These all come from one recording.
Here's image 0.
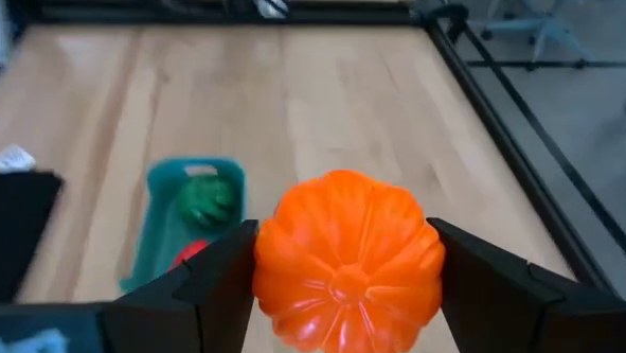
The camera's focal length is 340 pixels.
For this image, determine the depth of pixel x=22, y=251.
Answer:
33.5 cm or so.
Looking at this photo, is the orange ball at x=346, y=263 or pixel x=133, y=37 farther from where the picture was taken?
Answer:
Pixel x=133, y=37 is the more distant one.
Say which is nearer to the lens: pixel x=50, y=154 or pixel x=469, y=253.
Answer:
pixel x=469, y=253
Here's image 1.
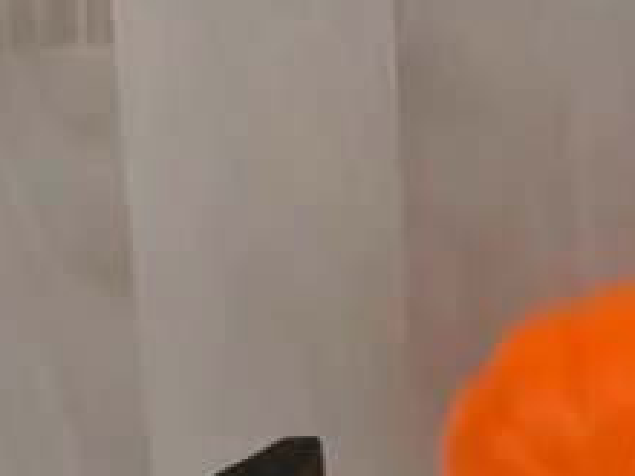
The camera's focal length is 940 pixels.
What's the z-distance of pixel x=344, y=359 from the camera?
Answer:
About 15.3 cm from the camera.
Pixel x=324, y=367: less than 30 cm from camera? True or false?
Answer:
true
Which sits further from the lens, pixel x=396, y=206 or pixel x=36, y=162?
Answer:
Pixel x=36, y=162 is farther.
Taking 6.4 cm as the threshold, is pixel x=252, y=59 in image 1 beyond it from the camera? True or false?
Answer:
true
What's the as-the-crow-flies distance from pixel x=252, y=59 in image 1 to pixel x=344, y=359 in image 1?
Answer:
I'd say 5.0 cm.
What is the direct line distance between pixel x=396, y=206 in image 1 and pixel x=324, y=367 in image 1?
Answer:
~2.9 cm
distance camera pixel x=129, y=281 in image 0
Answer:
Depth: 32.2 cm.
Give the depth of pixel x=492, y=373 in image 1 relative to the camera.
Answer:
That's 11.6 cm.
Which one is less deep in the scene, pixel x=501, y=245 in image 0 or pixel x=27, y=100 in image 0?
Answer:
Closer: pixel x=501, y=245 in image 0
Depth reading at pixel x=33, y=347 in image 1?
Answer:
Estimated at 17.5 cm.
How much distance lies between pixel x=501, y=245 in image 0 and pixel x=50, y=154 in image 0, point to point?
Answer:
It's about 56.2 cm.
